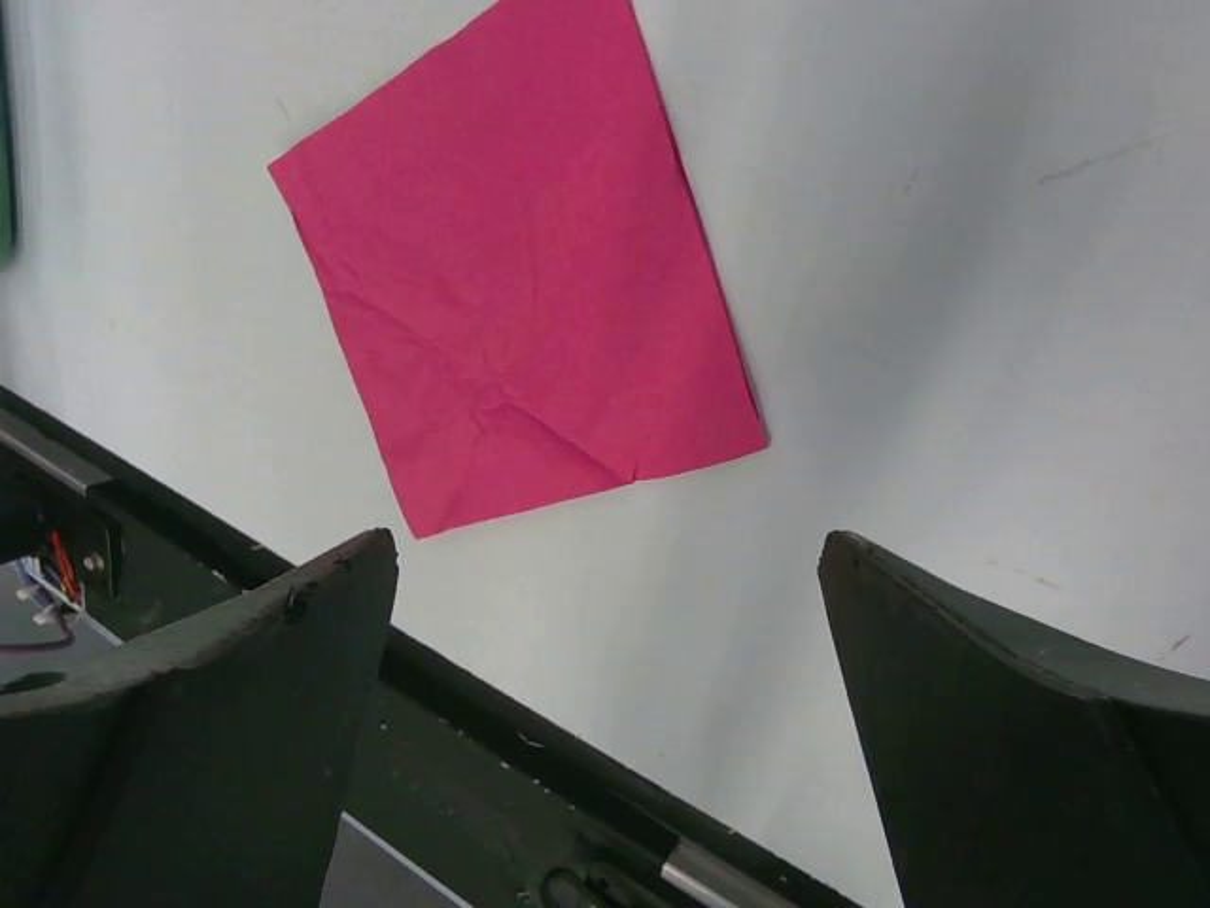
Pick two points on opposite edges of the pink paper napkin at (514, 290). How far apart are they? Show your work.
Actual size ~ 20.0 cm
Opposite edges: (438, 48), (579, 495)
Size in the image = sqrt((579 - 438)**2 + (495 - 48)**2) = 469 px
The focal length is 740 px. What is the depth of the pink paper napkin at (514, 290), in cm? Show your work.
Distance from the camera = focal length * actual size / size in the image = 740 * 20.0 / 469 = 31.6 cm
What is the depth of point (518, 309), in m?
0.322
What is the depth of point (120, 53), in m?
0.405
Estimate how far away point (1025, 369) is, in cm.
24.0
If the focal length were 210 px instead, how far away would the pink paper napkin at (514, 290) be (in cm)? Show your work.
Distance from the camera = focal length * actual size / size in the image = 210 * 20.0 / 469 = 9.0 cm
